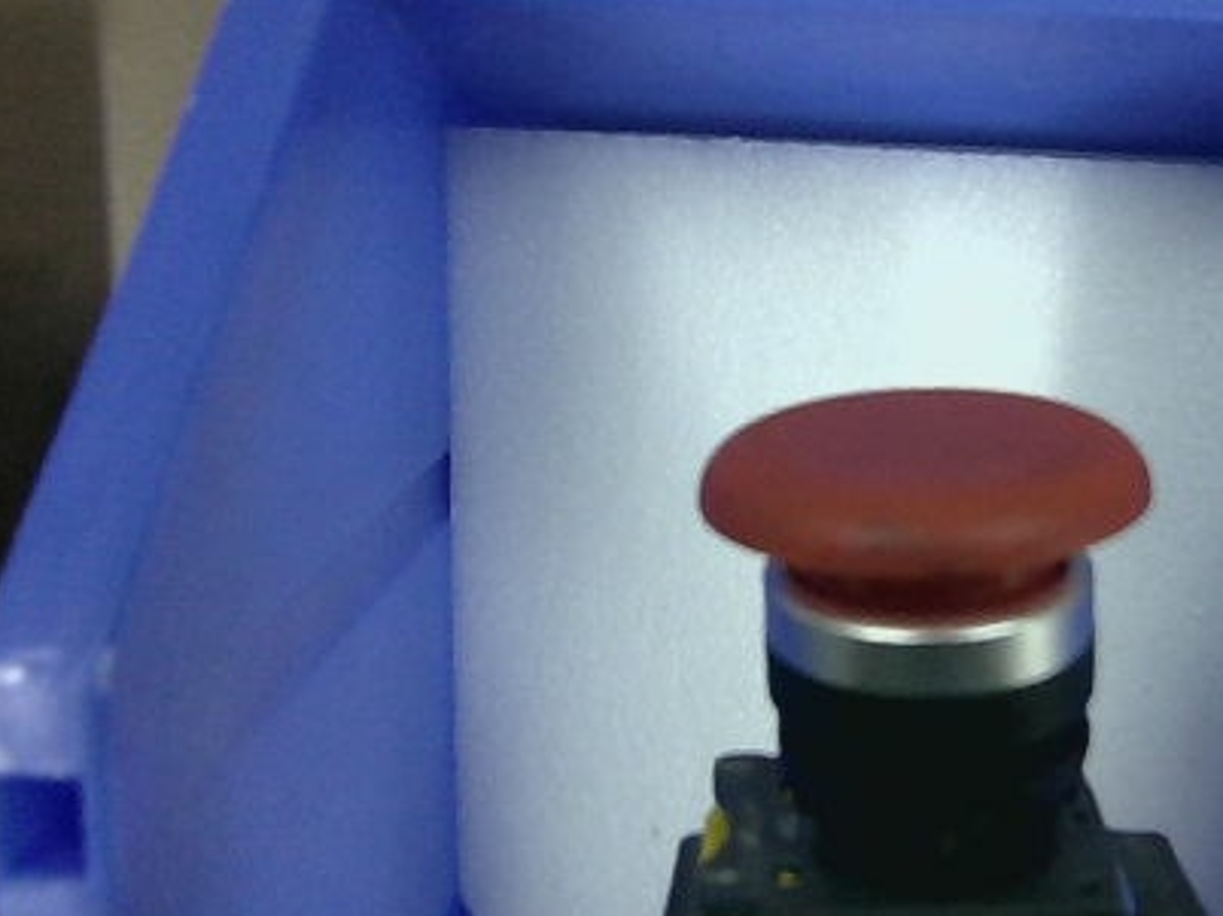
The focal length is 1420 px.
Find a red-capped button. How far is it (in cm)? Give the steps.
Location: (911, 503)
Edge pixels: (701, 503), (1148, 503)
Apparent span = 1148 - 701 = 447 px
Physical span ~ 4.2 cm
Depth = focal length * physical span / apparent span = 1420 * 4.2 / 447 = 13.3 cm
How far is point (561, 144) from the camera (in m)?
0.219
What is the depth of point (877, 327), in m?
0.225
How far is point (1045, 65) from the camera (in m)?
0.194
